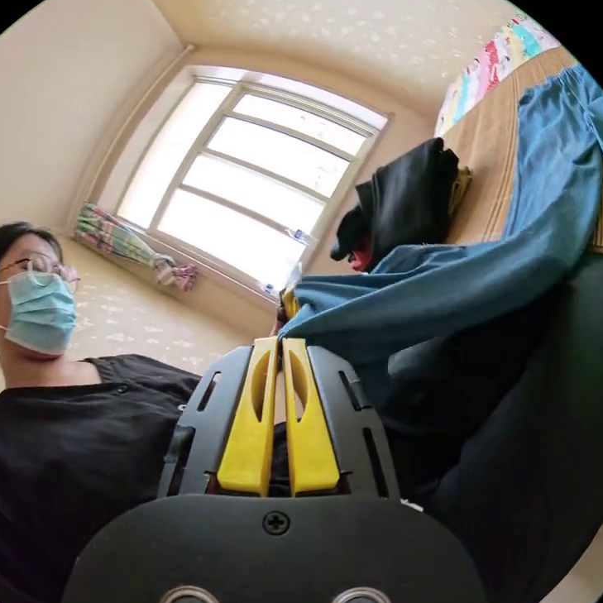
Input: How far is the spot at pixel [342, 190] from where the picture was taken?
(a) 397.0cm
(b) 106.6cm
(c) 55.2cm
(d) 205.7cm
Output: (d) 205.7cm
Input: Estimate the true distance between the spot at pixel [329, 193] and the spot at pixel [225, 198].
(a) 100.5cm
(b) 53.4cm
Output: (a) 100.5cm
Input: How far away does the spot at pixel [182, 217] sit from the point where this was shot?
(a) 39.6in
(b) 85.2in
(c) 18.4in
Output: (b) 85.2in
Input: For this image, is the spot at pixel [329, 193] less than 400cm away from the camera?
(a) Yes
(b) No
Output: (a) Yes
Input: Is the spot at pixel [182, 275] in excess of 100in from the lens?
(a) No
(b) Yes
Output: (a) No
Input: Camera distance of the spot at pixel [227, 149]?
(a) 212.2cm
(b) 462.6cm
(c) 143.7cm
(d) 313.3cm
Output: (a) 212.2cm
